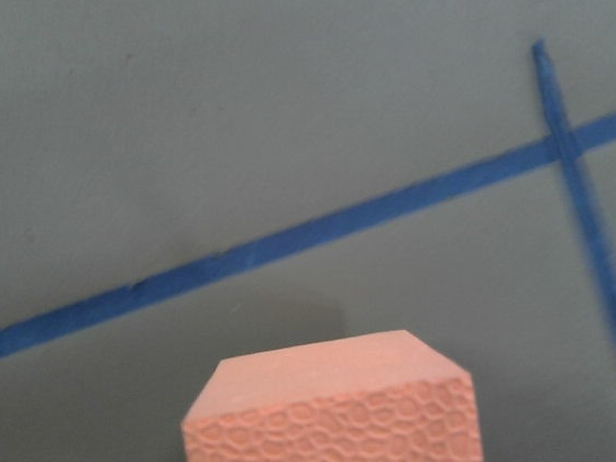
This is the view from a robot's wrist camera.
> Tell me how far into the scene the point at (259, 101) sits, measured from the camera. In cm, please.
Approximately 20.3 cm.
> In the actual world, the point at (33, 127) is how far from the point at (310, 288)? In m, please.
Approximately 0.124 m.
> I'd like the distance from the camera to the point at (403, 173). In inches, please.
Approximately 8.0 in.
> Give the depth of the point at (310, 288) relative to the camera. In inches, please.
Approximately 7.8 in.
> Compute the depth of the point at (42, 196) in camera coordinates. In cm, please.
Approximately 19.7 cm.
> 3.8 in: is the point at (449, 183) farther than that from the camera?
Yes.
